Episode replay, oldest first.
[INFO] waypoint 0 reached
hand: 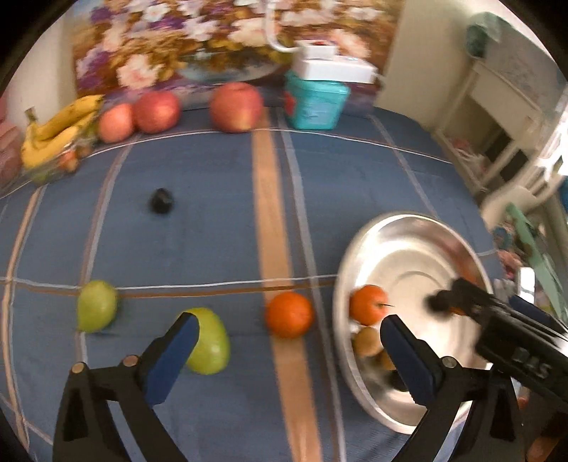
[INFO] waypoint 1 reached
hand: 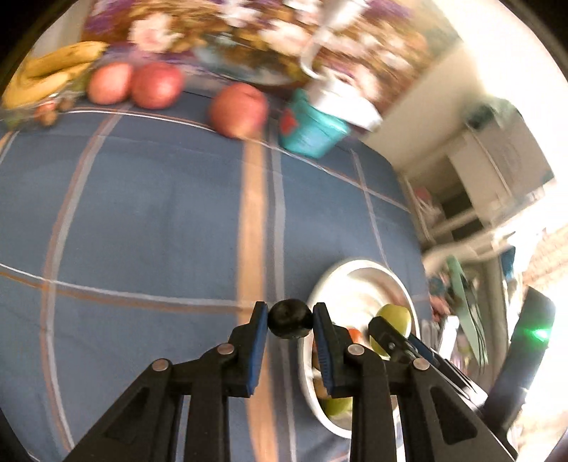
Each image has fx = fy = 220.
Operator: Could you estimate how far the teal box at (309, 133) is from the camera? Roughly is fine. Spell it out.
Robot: Twenty-nine centimetres
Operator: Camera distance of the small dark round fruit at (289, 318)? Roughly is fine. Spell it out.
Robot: Eleven centimetres
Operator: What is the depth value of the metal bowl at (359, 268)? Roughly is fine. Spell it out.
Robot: Twenty-seven centimetres
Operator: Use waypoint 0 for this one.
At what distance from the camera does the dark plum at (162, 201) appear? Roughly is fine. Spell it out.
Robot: Nineteen centimetres
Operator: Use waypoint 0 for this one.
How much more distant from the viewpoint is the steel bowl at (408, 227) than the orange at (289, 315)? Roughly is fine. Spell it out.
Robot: Seven centimetres
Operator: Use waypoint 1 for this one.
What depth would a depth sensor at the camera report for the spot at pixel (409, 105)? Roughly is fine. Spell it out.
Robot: Thirty-seven centimetres
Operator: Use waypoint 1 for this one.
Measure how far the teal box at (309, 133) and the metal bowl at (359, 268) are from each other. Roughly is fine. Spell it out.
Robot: Twenty centimetres
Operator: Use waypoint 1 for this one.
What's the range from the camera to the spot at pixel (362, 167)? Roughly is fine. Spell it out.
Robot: Forty-three centimetres
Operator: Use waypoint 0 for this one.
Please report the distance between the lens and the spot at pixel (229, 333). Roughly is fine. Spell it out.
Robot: Seventeen centimetres
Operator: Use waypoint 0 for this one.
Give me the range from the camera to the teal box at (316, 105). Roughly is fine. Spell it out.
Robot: Twenty-six centimetres
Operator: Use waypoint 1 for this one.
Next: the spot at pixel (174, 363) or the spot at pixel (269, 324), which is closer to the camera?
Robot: The spot at pixel (269, 324)
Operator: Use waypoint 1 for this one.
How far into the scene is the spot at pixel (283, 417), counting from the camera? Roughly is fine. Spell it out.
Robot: Eighteen centimetres
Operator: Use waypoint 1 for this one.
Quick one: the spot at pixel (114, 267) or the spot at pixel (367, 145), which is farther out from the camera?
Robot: The spot at pixel (367, 145)
